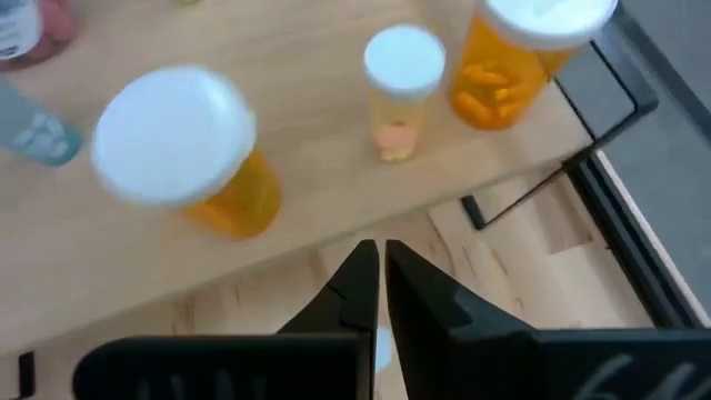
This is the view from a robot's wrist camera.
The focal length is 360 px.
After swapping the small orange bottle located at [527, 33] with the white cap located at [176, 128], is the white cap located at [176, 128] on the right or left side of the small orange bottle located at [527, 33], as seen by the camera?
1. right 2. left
1
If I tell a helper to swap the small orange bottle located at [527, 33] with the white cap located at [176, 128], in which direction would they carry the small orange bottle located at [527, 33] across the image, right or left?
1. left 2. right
1
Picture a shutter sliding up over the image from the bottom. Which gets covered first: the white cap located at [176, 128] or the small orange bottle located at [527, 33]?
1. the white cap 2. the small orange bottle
1
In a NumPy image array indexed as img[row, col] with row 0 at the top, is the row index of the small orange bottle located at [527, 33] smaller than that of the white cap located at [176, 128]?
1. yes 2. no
1
